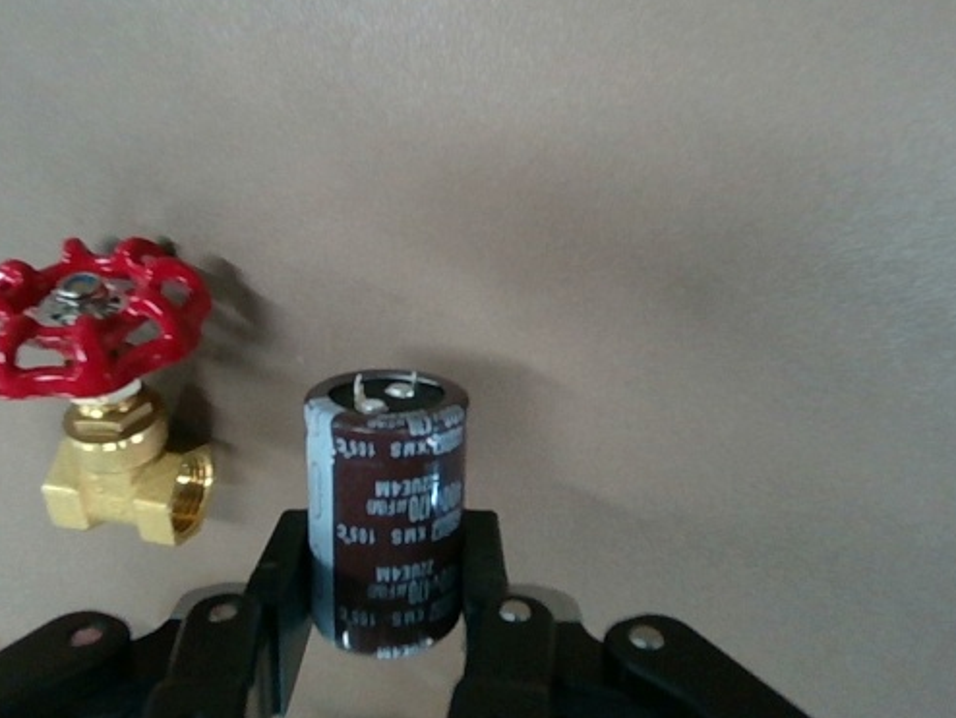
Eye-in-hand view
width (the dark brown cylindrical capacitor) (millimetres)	29
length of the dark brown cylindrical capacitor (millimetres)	53
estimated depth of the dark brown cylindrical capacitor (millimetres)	132
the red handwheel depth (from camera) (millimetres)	147
